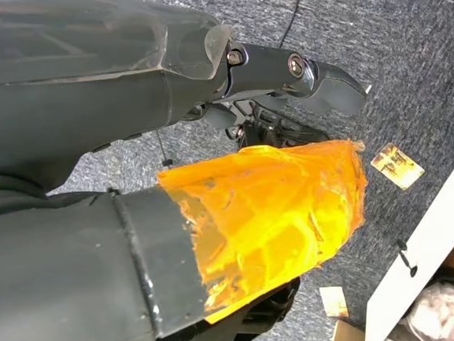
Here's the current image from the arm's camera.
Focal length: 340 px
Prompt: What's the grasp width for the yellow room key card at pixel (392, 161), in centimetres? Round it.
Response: around 5 cm

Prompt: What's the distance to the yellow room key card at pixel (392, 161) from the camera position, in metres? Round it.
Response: around 0.65 m

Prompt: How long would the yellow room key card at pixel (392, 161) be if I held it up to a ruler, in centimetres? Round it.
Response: around 9 cm

